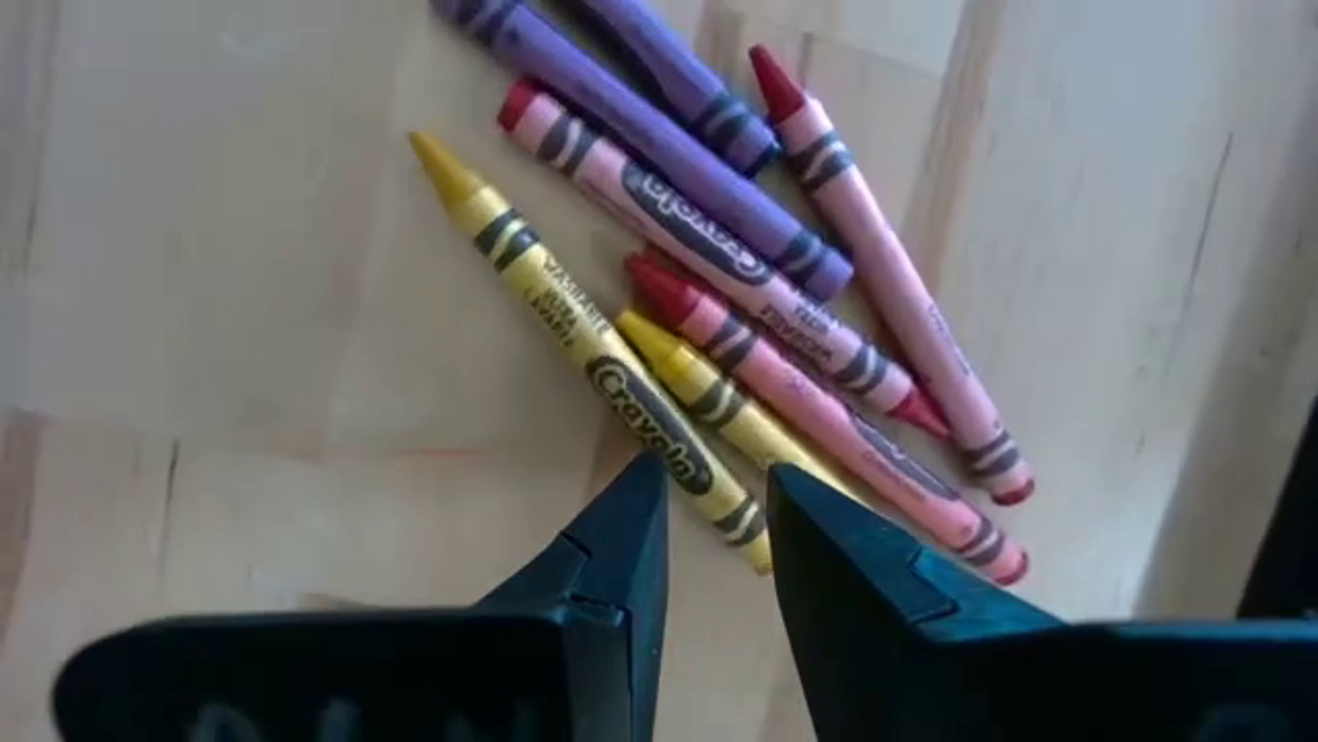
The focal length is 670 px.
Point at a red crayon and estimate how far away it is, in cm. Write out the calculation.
Position in the image: (820, 161)
Endpoints: (755, 49), (1019, 501)
Apparent size = √((1019 − 755)² + (501 − 49)²) = 523 px
True size ≈ 9.3 cm
Distance = focal length × true size ÷ apparent size = 670 × 9.3 ÷ 523 = 11.9 cm
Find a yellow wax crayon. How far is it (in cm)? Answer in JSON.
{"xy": [711, 400], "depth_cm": 11.2}
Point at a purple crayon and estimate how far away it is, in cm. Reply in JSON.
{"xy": [666, 64], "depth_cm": 10.4}
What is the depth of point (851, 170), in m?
0.112
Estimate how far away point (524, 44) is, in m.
0.102
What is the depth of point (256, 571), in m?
0.112
